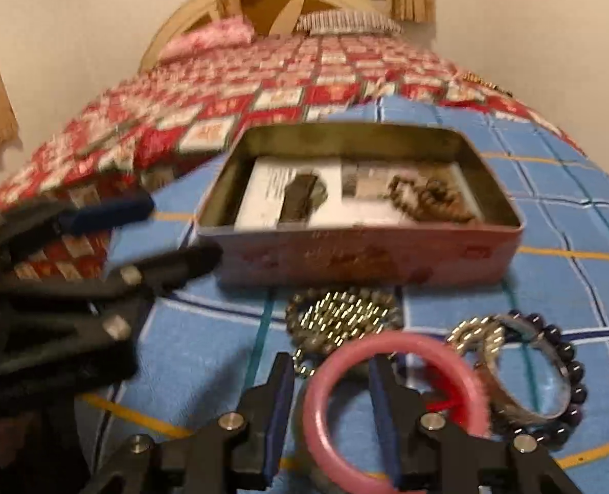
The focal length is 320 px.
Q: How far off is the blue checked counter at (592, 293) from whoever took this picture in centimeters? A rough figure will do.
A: roughly 15 centimeters
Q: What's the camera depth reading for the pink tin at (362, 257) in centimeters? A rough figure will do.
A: roughly 17 centimeters
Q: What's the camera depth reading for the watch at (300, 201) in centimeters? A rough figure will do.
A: roughly 23 centimeters
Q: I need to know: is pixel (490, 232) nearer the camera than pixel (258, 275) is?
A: yes
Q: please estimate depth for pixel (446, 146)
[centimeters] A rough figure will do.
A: roughly 26 centimeters
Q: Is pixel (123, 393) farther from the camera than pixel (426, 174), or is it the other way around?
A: pixel (426, 174)
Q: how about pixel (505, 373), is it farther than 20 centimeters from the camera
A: no
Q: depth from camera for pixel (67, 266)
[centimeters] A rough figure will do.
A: roughly 62 centimeters
